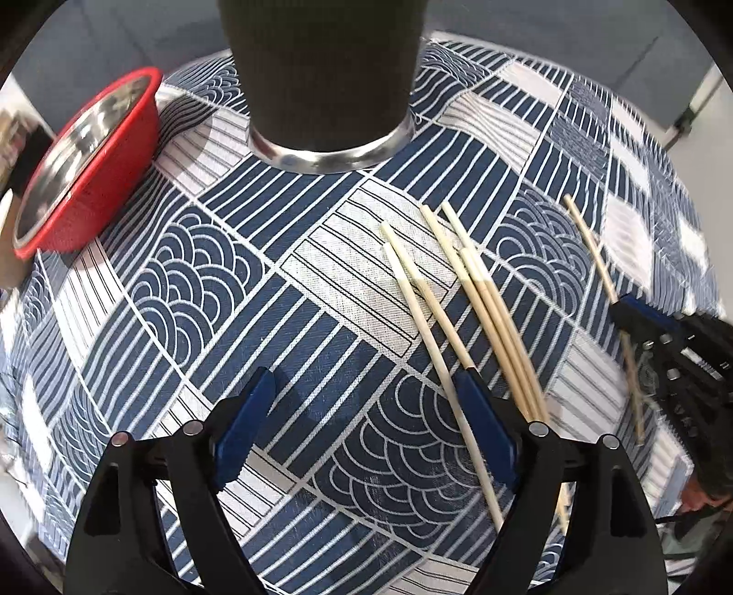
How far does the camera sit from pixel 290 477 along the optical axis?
0.11m

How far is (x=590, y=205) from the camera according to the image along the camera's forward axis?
0.16m

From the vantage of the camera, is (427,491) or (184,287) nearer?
(427,491)

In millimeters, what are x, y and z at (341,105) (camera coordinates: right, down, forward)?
(-12, -95, 115)

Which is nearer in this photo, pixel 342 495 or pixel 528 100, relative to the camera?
pixel 342 495

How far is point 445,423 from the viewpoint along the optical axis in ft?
0.38

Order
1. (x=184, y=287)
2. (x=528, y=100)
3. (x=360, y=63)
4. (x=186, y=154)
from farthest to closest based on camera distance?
1. (x=528, y=100)
2. (x=186, y=154)
3. (x=184, y=287)
4. (x=360, y=63)

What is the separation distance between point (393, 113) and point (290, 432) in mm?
173

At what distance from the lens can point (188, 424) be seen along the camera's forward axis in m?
0.07

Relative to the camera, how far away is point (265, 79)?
0.10 metres

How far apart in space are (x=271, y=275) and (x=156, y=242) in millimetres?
85

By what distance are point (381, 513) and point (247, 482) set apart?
2.55 inches

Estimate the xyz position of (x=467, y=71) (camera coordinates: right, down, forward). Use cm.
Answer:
(10.0, -22.3, 19.7)

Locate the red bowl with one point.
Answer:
[78,164]

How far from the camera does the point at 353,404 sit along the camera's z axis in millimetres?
118

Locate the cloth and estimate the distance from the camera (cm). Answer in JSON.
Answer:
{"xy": [196, 284], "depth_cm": 13.0}

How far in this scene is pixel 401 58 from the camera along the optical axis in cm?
9.9

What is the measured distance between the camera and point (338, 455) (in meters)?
0.11
